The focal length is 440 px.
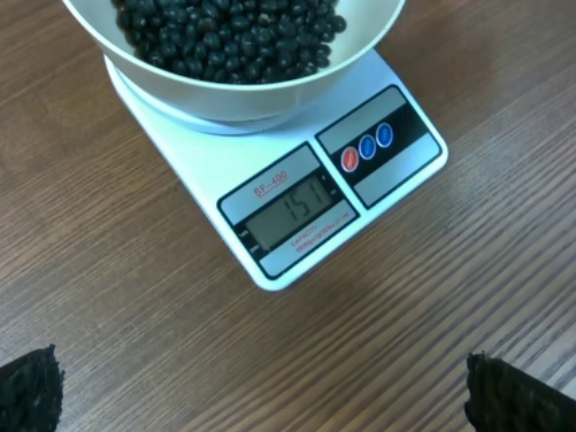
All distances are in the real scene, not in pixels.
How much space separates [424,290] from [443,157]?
8.5 cm

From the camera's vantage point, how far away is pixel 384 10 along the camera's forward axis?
20.7 centimetres

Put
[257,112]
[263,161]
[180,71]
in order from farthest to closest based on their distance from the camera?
[263,161]
[180,71]
[257,112]

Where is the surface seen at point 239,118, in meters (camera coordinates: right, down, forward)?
(-0.024, -0.047, 0.212)

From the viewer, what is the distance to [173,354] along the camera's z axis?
241 millimetres

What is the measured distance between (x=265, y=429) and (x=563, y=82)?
324 mm

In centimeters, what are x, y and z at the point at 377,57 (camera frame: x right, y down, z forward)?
(5.7, -10.2, 28.3)

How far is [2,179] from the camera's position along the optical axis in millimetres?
252

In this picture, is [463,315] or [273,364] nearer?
[273,364]

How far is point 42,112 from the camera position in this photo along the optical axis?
0.871 feet

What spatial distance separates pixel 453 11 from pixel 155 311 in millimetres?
304

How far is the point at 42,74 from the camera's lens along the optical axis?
272 millimetres

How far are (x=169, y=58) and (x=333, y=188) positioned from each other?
0.116 metres

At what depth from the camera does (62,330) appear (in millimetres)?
235

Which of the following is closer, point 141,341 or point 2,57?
point 141,341

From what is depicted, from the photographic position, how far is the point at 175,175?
268 millimetres

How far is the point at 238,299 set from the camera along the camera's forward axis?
254mm

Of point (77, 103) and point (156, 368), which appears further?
point (77, 103)

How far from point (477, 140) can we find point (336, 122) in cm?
11.0

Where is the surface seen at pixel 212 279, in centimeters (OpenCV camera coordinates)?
(-4.4, 3.8, 25.5)

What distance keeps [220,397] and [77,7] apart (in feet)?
0.668

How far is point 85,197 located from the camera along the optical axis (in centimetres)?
25.6

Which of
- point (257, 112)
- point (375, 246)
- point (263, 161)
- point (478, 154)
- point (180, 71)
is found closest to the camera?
point (257, 112)
